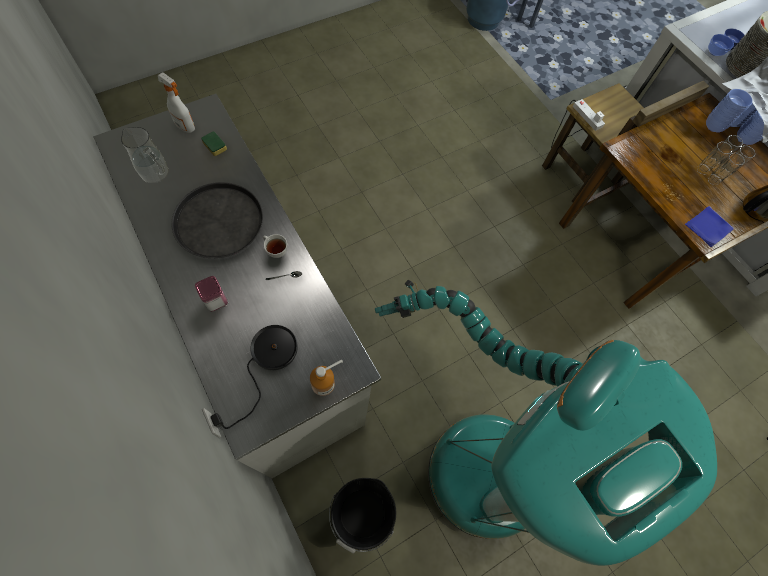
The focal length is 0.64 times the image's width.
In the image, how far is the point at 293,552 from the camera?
1902 mm

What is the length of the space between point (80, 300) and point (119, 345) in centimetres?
13.5

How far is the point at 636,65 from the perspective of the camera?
3.760 m

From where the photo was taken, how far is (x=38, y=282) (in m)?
0.720

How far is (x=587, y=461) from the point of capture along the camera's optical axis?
1245mm

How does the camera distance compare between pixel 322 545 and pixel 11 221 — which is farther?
pixel 322 545

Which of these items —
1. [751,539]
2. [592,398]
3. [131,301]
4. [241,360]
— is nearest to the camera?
[592,398]

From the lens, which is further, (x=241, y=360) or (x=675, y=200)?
(x=675, y=200)

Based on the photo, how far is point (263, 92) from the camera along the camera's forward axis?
3.413 metres

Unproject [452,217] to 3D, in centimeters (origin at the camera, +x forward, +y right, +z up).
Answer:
(308.8, 42.2, 43.5)

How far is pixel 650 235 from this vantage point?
3125mm

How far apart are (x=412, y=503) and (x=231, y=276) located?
1383mm

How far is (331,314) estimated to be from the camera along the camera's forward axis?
185.3 cm

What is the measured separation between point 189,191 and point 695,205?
227.1 cm

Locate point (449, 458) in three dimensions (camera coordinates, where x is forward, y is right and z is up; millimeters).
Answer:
(2301, 301, -783)

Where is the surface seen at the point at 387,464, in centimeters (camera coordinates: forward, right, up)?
(246.1, 1.7, -86.7)

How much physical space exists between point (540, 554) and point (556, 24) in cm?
369.3

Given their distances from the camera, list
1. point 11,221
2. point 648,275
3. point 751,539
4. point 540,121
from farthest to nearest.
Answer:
point 540,121
point 648,275
point 751,539
point 11,221

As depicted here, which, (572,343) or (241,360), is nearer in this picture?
(241,360)

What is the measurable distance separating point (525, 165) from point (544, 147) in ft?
0.712

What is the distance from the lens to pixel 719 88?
8.774 feet

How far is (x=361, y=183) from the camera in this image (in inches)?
124.04

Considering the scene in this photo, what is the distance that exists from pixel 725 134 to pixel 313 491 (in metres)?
2.718
